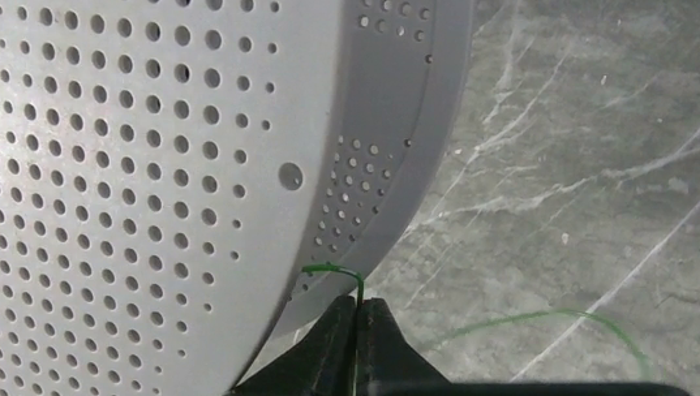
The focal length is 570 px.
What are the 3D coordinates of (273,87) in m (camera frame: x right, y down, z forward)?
(-0.013, -0.018, 0.097)

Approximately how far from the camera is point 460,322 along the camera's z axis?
0.30 metres

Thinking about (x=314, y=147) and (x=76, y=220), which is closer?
(x=314, y=147)

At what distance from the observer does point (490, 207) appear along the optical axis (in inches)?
11.75

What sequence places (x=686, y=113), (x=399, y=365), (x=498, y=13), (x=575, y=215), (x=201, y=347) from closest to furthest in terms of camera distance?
(x=399, y=365) → (x=201, y=347) → (x=686, y=113) → (x=575, y=215) → (x=498, y=13)

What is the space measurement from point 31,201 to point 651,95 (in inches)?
9.35

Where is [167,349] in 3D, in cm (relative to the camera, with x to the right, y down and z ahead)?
(-3.7, 3.1, 11.6)

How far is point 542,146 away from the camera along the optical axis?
0.28 m

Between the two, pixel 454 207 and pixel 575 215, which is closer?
pixel 575 215

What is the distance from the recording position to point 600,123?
0.850 ft

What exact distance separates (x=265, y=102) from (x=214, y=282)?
0.04 meters

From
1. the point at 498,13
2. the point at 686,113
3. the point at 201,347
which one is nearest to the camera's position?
the point at 201,347

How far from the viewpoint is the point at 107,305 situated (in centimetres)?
11.9

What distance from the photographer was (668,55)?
241 mm

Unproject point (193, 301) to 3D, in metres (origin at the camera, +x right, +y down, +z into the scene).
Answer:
(-0.031, 0.021, 0.112)

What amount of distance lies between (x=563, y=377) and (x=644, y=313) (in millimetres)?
48

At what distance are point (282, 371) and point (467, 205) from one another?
232 mm

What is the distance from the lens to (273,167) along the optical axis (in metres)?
0.10

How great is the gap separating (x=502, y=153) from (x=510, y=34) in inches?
2.58

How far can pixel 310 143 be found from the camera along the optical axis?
97 millimetres

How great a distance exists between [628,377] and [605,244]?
0.192 ft

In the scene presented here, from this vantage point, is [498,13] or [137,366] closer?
[137,366]

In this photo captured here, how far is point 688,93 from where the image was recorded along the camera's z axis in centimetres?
23.1
